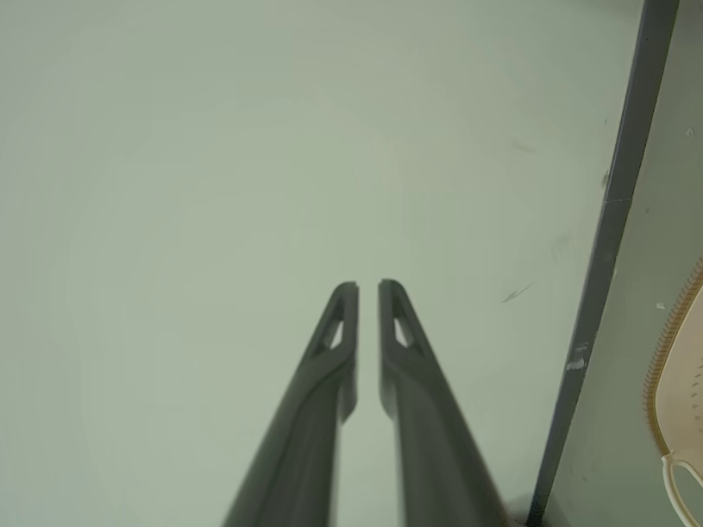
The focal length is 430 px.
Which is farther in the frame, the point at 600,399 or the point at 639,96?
the point at 600,399

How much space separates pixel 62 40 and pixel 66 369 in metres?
0.471

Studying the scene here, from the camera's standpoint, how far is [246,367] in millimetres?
710

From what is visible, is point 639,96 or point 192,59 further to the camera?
point 639,96

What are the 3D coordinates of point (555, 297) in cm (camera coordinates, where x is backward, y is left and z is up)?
(-72.5, -35.2, -5.7)

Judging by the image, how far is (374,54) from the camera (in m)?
0.485

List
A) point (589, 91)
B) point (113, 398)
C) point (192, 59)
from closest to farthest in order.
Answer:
1. point (192, 59)
2. point (589, 91)
3. point (113, 398)

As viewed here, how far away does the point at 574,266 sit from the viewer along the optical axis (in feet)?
2.284

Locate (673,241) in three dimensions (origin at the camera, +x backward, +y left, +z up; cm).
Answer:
(-56.6, -43.5, 2.9)

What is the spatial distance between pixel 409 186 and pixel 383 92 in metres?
0.128

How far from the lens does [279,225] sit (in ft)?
1.917

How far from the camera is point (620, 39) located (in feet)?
1.686

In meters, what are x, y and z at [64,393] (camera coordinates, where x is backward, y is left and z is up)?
(-0.660, 0.463, -0.210)

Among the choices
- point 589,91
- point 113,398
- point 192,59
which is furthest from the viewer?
point 113,398

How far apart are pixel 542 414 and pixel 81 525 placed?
39.93 inches

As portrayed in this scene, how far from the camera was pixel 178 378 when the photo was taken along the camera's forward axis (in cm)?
69.1

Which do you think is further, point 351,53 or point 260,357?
point 260,357

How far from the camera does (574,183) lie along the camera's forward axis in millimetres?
612

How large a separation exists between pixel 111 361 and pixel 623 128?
82.3cm

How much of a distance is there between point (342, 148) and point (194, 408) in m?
0.517

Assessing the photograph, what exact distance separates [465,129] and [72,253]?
0.539 meters

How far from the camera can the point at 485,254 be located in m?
0.656

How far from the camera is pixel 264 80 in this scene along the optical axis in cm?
48.2
